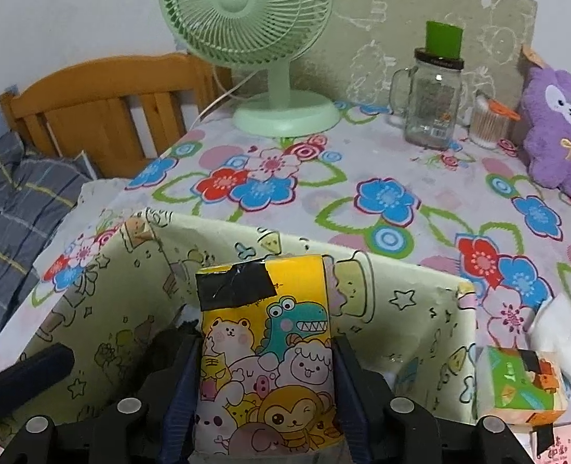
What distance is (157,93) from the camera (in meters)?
0.631

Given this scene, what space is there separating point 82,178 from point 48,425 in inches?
35.21

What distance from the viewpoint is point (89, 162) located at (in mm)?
811

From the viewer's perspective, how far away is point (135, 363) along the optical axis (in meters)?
0.182

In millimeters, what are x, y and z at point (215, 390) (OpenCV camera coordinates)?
(-23, 53, 97)

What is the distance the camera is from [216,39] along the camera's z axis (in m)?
0.334

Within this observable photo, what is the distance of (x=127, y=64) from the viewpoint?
589 millimetres

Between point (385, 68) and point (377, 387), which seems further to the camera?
point (385, 68)

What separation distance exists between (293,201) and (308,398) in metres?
0.264

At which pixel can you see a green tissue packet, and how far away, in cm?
(519, 390), 14.9 cm

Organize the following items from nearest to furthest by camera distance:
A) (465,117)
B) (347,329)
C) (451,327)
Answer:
(451,327) → (347,329) → (465,117)

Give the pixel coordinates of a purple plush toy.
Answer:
[560,131]

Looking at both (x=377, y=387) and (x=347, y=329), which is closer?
(x=377, y=387)

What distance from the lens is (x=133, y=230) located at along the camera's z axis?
6.87 inches

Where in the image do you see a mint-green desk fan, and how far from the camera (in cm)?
(246,6), 29.1 cm

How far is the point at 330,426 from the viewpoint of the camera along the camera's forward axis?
3.46 inches

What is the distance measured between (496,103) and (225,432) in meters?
0.537

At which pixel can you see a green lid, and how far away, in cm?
(444, 40), 32.7 cm

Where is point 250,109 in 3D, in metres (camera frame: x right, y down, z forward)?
(-0.054, -0.200, 0.492)

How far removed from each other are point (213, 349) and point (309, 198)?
25.6cm

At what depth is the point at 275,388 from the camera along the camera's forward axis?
3.70 inches
